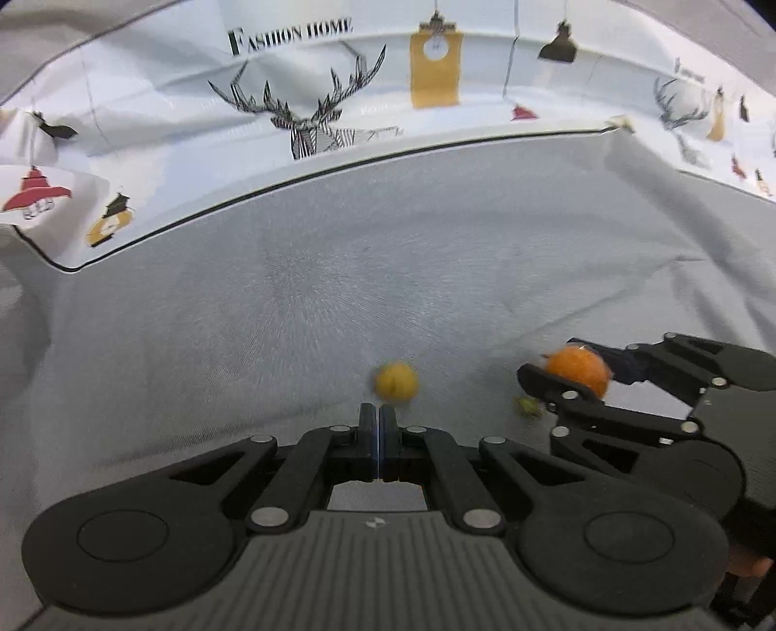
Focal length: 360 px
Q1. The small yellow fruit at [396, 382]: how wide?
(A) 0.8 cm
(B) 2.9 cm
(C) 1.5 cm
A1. B

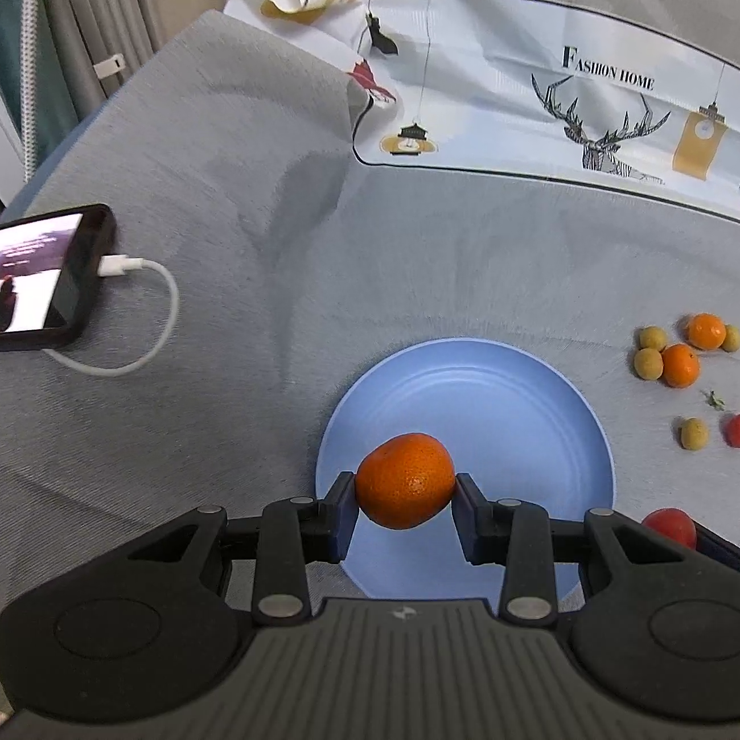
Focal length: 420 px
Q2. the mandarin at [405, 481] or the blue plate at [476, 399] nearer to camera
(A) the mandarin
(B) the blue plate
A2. A

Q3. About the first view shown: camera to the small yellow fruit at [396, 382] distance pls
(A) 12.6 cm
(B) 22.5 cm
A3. B

